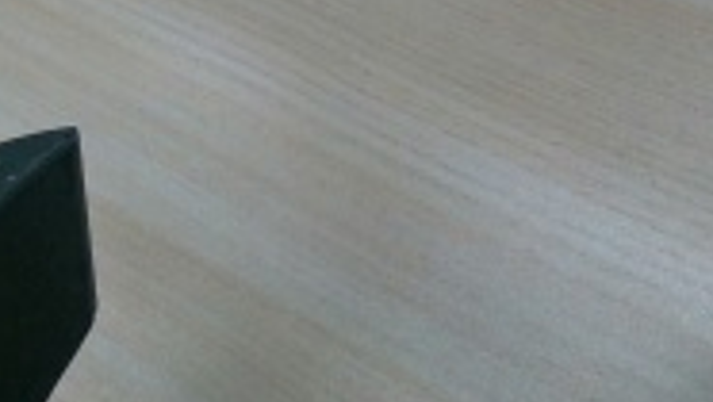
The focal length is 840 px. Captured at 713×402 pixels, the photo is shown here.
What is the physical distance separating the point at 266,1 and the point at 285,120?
0.028 metres

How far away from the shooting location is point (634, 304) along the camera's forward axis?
0.117 meters

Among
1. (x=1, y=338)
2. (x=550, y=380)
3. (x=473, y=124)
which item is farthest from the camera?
(x=473, y=124)

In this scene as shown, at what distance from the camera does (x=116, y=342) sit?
0.122 meters

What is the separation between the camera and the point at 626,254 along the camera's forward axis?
121 mm

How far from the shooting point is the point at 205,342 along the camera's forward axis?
121 millimetres

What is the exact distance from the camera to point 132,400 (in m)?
0.118

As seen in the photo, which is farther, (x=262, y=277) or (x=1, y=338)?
(x=262, y=277)

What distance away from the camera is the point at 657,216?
0.123 meters

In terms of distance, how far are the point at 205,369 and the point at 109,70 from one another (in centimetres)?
5.8

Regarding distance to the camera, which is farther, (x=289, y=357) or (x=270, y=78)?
(x=270, y=78)

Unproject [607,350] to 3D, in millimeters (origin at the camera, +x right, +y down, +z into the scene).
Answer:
(34, 20, 115)

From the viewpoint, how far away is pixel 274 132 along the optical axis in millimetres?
137

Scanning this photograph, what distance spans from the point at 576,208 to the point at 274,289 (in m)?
0.047

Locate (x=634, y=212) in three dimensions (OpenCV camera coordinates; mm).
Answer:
(42, 2, 124)

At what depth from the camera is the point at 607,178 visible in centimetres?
12.8

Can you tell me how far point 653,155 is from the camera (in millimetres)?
128

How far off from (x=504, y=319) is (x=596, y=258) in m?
0.017

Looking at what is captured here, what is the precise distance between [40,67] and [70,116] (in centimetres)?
1.4

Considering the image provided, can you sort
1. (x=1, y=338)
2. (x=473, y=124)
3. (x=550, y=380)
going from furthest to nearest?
1. (x=473, y=124)
2. (x=550, y=380)
3. (x=1, y=338)

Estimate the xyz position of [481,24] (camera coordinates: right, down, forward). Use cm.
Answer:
(2.2, -3.1, 14.5)

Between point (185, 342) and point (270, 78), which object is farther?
point (270, 78)

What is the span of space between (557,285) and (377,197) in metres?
0.030
